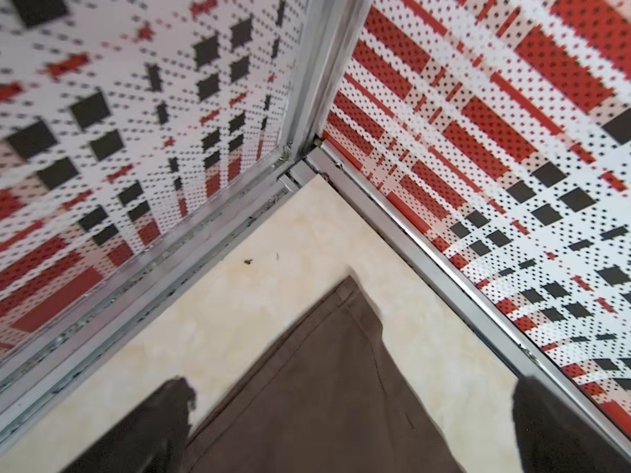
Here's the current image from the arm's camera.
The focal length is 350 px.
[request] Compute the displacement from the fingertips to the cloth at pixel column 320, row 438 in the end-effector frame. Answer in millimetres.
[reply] Left: 25 mm; down: 231 mm; forward: 127 mm
